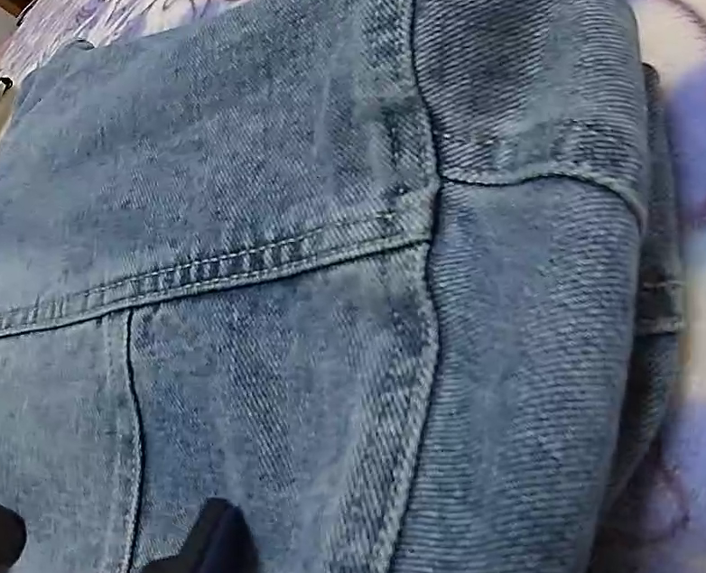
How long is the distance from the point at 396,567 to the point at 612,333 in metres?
0.045

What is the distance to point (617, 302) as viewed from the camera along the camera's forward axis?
0.232ft

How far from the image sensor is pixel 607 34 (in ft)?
0.265

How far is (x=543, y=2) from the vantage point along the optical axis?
8.6 centimetres

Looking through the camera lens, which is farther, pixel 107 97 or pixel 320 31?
pixel 107 97

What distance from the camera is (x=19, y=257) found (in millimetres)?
174

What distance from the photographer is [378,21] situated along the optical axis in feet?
0.334

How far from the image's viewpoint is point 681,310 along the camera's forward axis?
0.077m

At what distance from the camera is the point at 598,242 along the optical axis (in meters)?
0.073

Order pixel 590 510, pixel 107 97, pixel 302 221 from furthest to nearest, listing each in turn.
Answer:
1. pixel 107 97
2. pixel 302 221
3. pixel 590 510

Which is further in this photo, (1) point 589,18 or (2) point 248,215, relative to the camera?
(2) point 248,215

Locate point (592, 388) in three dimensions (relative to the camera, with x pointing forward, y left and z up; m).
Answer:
(0.068, -0.032, -0.013)

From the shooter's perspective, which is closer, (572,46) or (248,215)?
(572,46)

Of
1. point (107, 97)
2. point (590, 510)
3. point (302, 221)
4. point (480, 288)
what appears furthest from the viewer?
point (107, 97)

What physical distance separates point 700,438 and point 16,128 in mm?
277

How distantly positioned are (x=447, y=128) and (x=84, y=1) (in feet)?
2.501

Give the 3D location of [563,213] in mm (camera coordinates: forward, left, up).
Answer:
(77, -31, 11)

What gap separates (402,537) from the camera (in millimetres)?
73

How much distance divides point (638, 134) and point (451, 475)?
60 mm

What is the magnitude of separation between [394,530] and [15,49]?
145.0 cm

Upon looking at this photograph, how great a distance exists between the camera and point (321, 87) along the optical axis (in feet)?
0.374

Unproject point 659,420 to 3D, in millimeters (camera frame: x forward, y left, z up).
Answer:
(74, -47, -19)
